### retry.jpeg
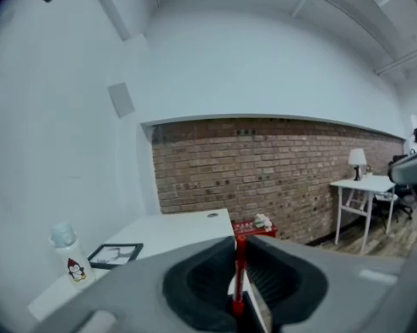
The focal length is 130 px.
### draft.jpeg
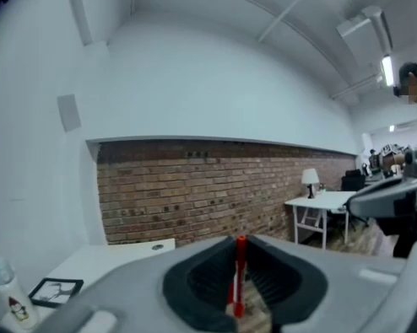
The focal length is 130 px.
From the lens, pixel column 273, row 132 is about 1093 millimeters away.
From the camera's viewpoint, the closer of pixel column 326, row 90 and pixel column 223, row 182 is pixel column 223, row 182.
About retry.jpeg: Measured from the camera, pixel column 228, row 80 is 846 millimeters away.
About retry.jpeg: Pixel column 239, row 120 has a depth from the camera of 983 millimeters.
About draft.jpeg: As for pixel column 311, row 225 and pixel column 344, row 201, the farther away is pixel column 311, row 225.
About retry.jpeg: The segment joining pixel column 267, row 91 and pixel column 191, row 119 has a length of 621 millimeters.
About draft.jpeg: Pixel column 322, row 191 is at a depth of 1147 millimeters.
